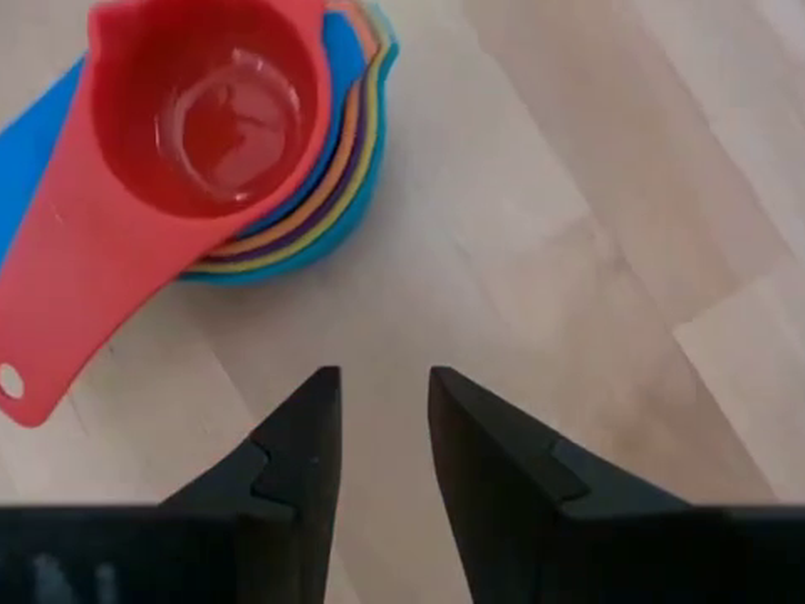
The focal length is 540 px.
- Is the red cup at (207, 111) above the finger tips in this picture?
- yes
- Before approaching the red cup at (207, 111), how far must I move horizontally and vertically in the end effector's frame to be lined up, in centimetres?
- left 4.7 centimeters, up 5.2 centimeters
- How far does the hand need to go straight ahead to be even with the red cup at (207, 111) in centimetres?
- 6.2 centimeters
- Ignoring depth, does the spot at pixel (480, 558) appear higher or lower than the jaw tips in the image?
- lower
